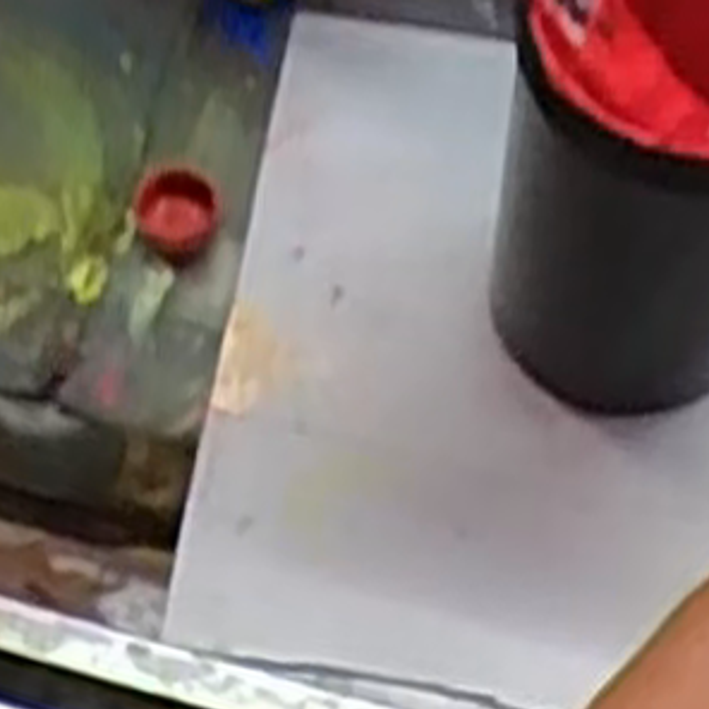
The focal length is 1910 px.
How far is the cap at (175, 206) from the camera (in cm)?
67.9
